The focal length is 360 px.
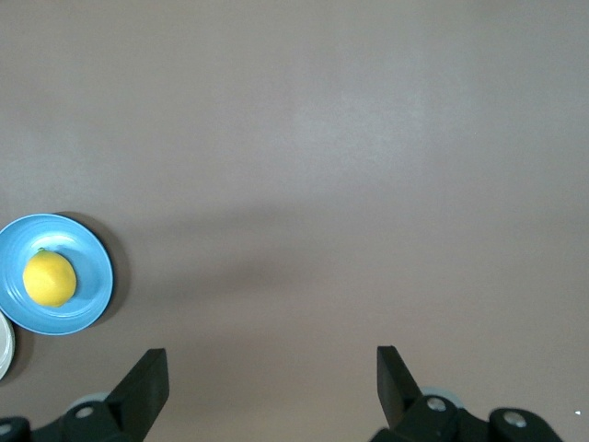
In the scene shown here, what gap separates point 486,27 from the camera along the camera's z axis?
524 mm

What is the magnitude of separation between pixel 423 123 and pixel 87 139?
0.522 meters

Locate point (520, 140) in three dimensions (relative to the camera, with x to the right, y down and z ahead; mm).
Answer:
(347, -127, 548)

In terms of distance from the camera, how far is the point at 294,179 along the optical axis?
22.01 inches

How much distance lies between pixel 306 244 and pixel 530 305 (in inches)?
15.31

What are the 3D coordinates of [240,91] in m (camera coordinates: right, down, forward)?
(-0.085, -0.199, 0.540)

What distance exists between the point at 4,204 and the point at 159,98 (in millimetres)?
307

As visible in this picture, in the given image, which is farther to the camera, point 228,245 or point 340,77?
point 228,245

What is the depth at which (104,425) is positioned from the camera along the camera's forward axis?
9.6 cm

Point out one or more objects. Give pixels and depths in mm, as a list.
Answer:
- lemon (49, 278): 519 mm
- blue plate (90, 303): 574 mm

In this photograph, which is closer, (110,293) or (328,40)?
(328,40)

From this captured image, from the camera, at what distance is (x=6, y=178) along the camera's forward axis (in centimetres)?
56.0

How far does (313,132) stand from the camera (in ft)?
1.799

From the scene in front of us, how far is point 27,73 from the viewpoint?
537 millimetres

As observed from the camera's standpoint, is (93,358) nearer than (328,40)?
No

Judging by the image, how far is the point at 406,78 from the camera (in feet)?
1.758

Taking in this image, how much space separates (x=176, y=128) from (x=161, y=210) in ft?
0.429

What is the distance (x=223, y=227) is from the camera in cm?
57.1
